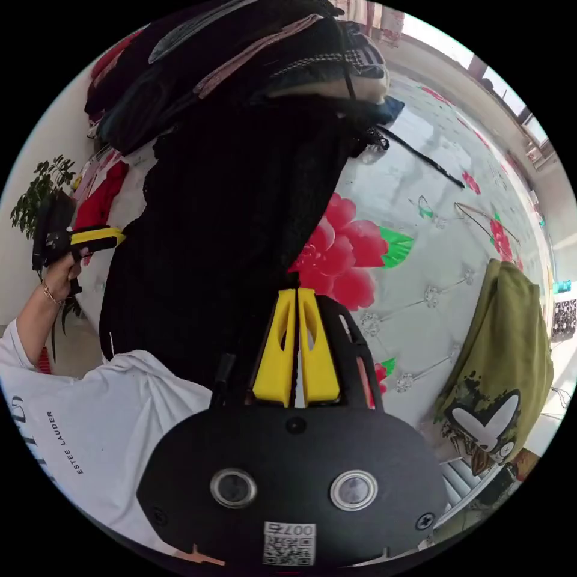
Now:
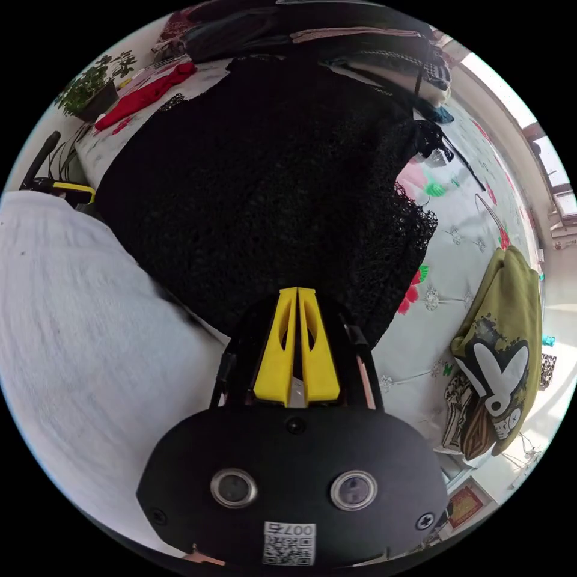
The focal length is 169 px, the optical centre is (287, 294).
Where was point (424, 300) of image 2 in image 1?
[394, 386]
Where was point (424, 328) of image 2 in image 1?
[399, 406]
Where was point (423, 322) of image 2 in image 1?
[397, 402]
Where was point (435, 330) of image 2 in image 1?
[413, 401]
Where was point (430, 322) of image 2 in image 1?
[406, 399]
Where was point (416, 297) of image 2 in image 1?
[385, 389]
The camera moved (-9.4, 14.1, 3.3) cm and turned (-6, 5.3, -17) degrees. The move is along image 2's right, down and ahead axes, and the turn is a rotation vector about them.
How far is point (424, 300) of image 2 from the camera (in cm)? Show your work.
Same point in image 1: (394, 386)
Lens distortion: too large to triangulate
Estimated depth ≈ 18.8 cm
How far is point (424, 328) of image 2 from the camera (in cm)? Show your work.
Same point in image 1: (399, 406)
Lens distortion: too large to triangulate
Estimated depth ≈ 18.8 cm
